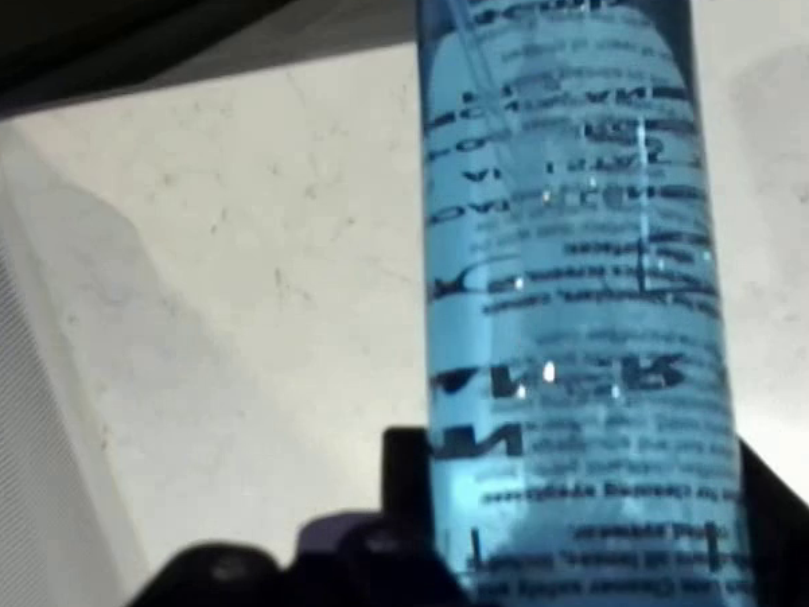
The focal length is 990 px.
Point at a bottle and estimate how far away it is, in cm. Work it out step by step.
Pixel: (582, 420)
Endpoints: (427, 312), (717, 289)
Apparent size = sqrt((717 - 427)**2 + (312 - 289)**2) = 291 px
Physical size ~ 4.3 cm
Depth = focal length * physical size / apparent size = 990 * 4.3 / 291 = 14.6 cm
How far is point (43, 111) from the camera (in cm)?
46.5
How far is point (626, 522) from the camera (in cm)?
13.2
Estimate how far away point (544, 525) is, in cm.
13.4
